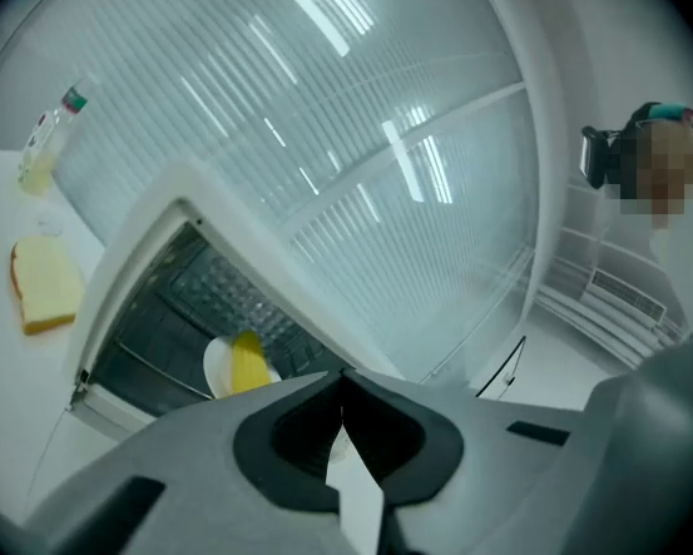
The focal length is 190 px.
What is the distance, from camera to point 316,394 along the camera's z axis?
0.259 ft

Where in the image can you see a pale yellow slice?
(44,286)

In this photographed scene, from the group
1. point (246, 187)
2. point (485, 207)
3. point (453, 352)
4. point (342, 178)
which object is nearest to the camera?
point (246, 187)

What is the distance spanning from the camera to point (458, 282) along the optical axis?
739 millimetres

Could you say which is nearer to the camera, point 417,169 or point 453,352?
point 417,169

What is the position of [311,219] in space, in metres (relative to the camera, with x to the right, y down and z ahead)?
(-0.073, -0.122, 0.385)

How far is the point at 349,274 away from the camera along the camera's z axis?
0.486 m

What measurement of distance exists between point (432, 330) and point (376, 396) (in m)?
0.828

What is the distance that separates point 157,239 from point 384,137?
466 millimetres

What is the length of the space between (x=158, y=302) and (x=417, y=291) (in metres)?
0.695

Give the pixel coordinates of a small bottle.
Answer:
(48,143)

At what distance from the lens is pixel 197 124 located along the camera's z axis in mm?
220

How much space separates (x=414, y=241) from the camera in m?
0.539

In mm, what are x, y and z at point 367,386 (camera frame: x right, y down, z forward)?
(11, 53, 85)

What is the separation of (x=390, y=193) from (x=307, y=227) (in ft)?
0.736

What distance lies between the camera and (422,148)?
43.1cm

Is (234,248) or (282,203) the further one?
(282,203)

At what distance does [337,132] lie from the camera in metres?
0.333

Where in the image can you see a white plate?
[218, 368]

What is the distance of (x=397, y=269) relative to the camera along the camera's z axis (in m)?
0.553
